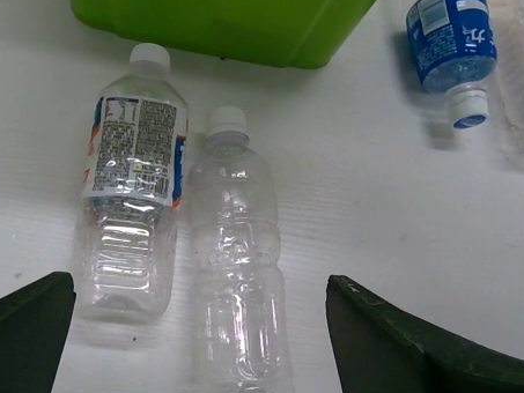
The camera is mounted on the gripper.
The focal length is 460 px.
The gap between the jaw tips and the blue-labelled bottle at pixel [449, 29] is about 36 cm.
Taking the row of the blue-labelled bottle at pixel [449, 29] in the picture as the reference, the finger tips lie below it.
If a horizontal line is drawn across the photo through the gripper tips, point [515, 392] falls below it.
